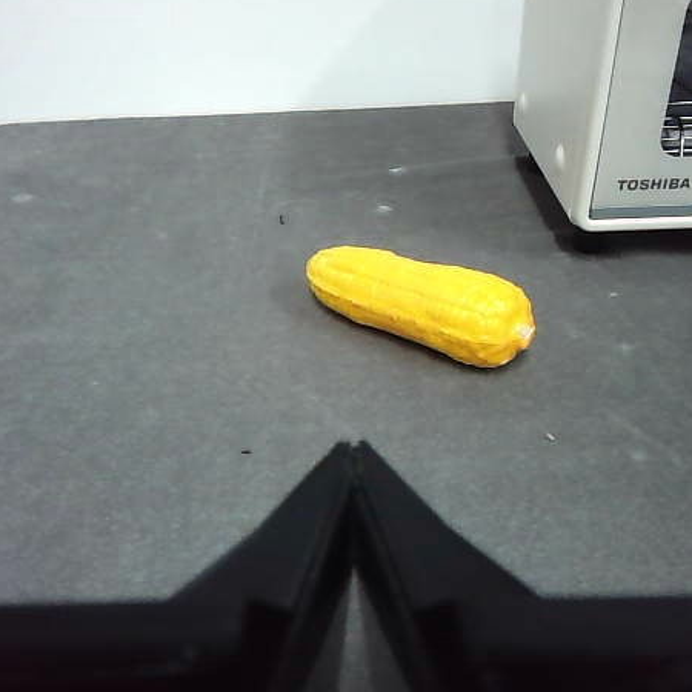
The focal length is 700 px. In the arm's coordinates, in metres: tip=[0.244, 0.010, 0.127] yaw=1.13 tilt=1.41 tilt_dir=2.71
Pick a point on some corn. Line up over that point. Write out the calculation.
Corn: pixel (420, 303)
Spot straight below the gripper: below the image
Error right in the image ≈ 0.030 m
Error up in the image ≈ 0.210 m
Image right, in the arm's axes = (cos(yaw), sin(yaw)) = (cos(1.13), sin(1.13)) = (0.427, 0.904)
Image up, in the arm's axes = (-sin(yaw), cos(yaw)) = (-0.904, 0.427)
Move = error right × image right + error up × image up = 0.030 × (0.427, 0.904) + 0.210 × (-0.904, 0.427) = (-0.177, 0.117) m
New position = tip + move = (0.244, 0.010) + (-0.177, 0.117) = (0.067, 0.127) m
Distance to move = √((-0.177)² + 0.117²) = 0.212 m
Already lined up (within 0.02 m)? 0.212 ≥ 0.02, so no
